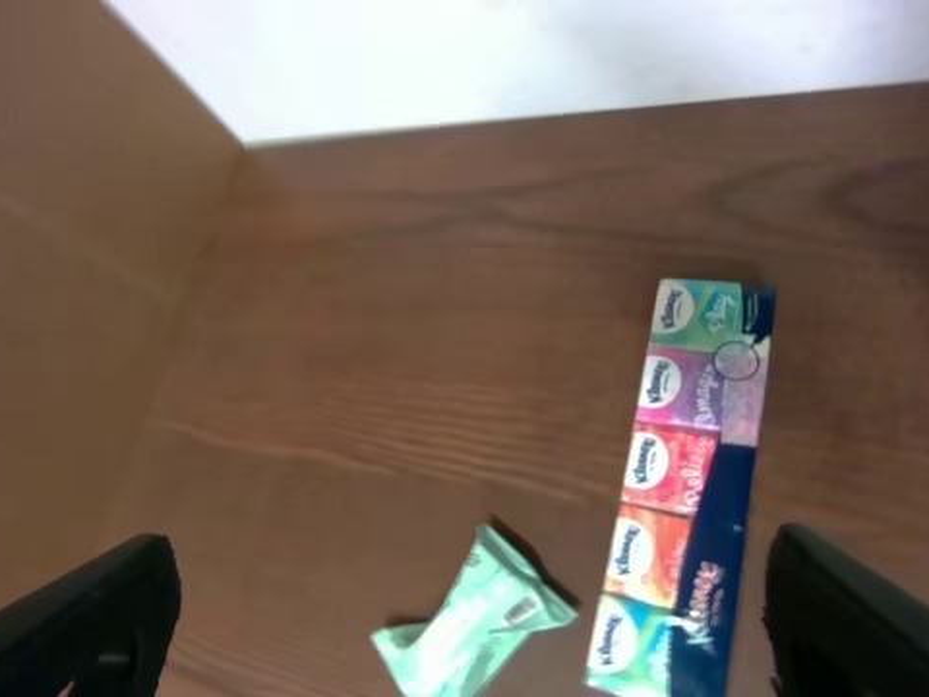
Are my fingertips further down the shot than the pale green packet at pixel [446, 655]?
no

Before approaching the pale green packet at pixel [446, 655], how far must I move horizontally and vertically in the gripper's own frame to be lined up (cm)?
right: 0.1 / down: 29.0

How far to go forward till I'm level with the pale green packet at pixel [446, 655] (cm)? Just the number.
21.0

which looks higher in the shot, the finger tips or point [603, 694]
the finger tips

